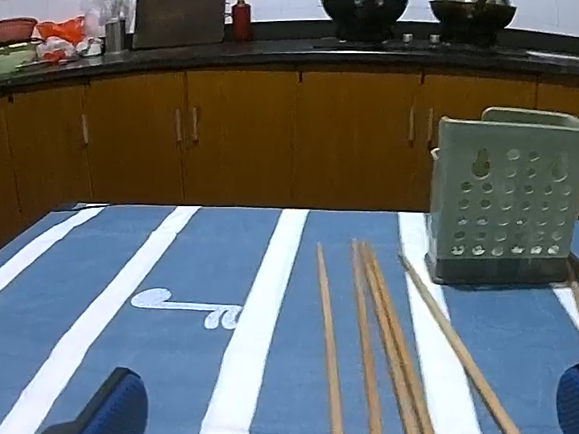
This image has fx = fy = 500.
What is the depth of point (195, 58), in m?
1.450
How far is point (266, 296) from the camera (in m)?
0.393
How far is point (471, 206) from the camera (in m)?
0.391
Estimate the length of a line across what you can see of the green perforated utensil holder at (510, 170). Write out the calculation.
True span ~ 15.5 cm
Edge pixels: (505, 283), (517, 109)
Apparent span = sqrt((517 - 505)**2 + (283 - 109)**2) = 174 px
